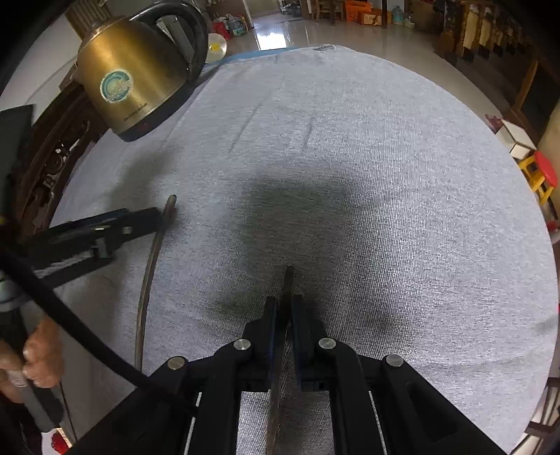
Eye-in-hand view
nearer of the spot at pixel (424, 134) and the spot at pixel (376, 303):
The spot at pixel (376, 303)
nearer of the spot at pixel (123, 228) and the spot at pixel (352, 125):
The spot at pixel (123, 228)
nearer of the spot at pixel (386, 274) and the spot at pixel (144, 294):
The spot at pixel (386, 274)
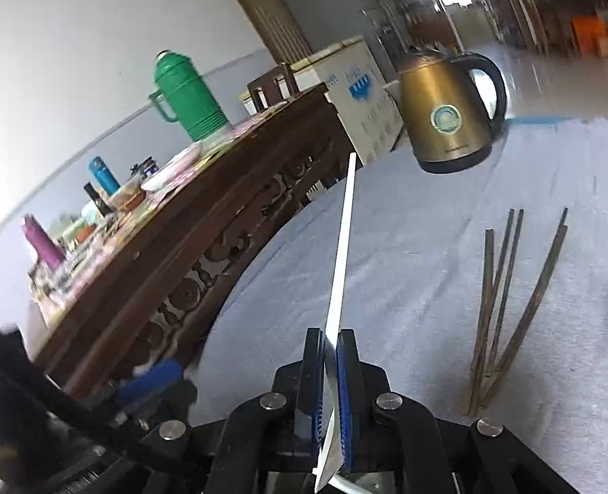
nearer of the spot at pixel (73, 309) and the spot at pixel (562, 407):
The spot at pixel (562, 407)
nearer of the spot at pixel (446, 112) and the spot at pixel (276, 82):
The spot at pixel (446, 112)
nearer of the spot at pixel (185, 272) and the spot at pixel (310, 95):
The spot at pixel (185, 272)
